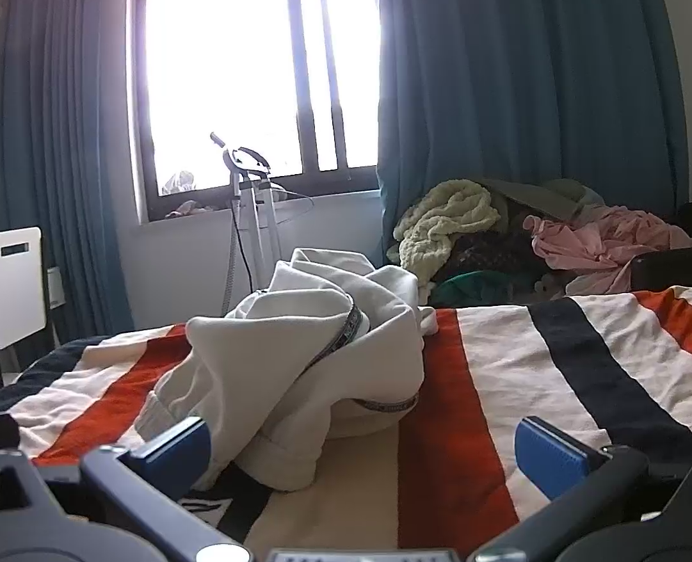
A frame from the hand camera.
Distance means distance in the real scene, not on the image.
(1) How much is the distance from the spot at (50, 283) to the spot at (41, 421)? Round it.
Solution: 151cm
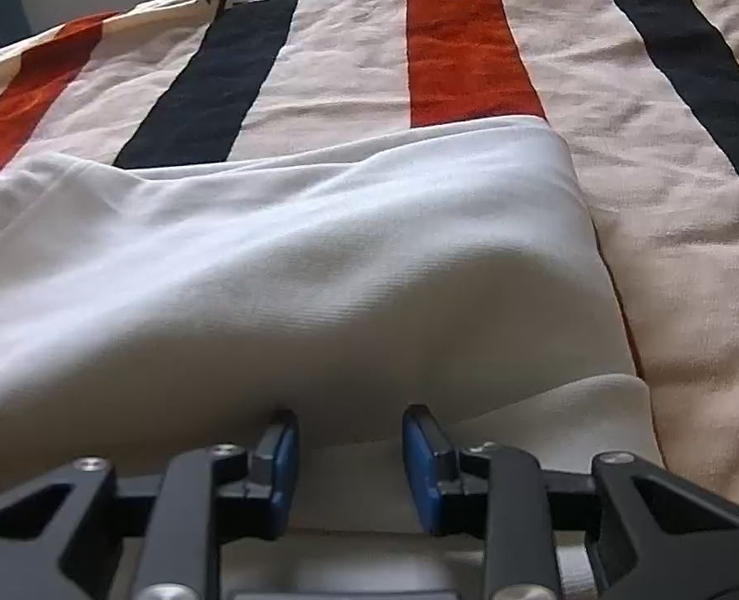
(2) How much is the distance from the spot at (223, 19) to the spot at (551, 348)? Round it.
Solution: 56cm
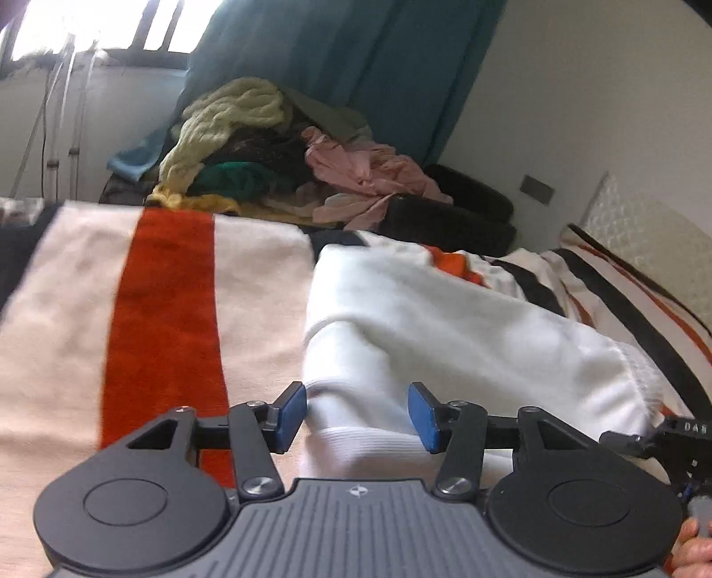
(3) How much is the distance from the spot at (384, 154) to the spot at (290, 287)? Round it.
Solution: 102cm
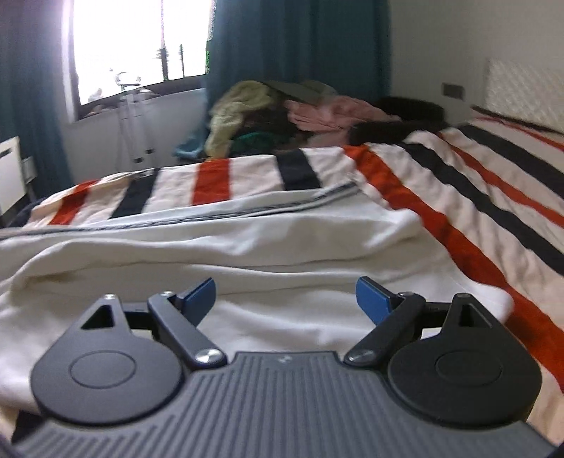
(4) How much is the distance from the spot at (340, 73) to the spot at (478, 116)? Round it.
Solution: 103cm
